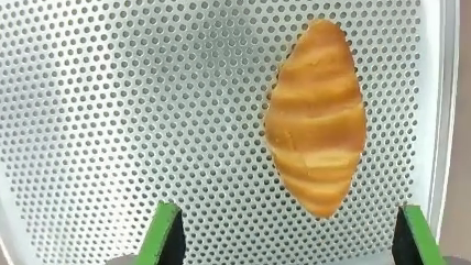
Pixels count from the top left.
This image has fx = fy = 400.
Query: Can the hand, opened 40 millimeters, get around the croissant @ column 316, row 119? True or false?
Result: False.
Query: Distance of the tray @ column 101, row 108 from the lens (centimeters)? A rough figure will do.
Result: Approx. 27 centimeters.
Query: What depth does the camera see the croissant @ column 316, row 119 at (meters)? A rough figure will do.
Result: Approx. 0.25 meters.
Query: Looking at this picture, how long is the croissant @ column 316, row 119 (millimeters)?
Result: Approx. 118 millimeters.
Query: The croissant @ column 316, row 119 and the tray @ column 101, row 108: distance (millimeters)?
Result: Approx. 156 millimeters.
